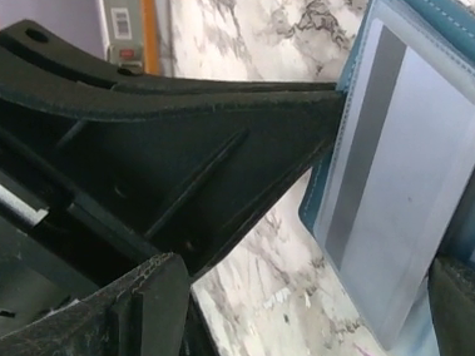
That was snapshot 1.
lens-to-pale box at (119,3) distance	21.8 inches
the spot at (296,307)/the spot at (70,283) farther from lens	The spot at (296,307)
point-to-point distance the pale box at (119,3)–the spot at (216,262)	16.8 inches
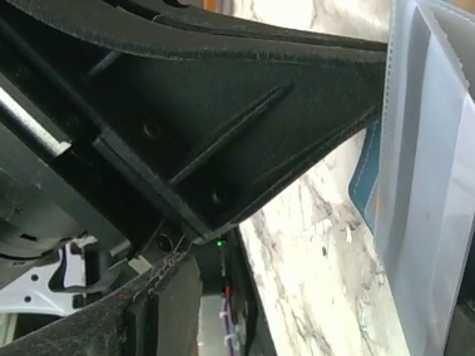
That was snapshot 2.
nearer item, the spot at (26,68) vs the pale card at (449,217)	The pale card at (449,217)
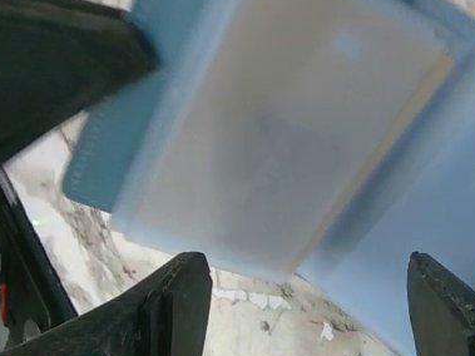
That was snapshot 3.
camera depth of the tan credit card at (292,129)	5.5 inches
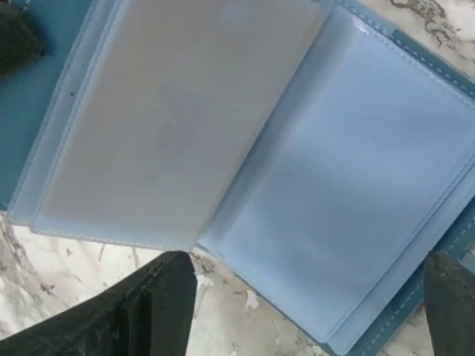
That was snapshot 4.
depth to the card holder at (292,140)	7.5 inches
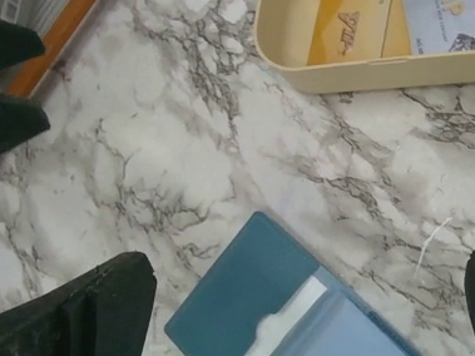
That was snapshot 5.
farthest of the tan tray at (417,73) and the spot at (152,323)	The spot at (152,323)
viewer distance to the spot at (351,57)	14.1 inches
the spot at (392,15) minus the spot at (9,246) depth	-5.8 inches
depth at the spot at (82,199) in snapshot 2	6.7 inches
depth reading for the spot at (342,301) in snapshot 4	7.3 inches
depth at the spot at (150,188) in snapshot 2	6.9 inches
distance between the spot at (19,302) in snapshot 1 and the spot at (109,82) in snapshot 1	3.4 inches
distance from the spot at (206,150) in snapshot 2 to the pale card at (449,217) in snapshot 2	3.5 inches
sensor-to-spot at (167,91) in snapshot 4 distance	6.2 inches
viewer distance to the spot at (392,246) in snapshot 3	6.1 inches
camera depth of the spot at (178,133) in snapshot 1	7.1 inches
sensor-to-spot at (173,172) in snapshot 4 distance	7.0 inches
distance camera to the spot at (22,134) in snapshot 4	6.1 inches
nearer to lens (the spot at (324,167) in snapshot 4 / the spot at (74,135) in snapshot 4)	The spot at (74,135) in snapshot 4
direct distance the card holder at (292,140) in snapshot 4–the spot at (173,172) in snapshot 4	1.7 inches
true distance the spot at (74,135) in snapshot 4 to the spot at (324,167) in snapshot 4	3.1 inches
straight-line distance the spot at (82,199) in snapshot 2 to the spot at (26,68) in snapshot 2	1.6 inches
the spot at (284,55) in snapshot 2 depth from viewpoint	6.2 inches
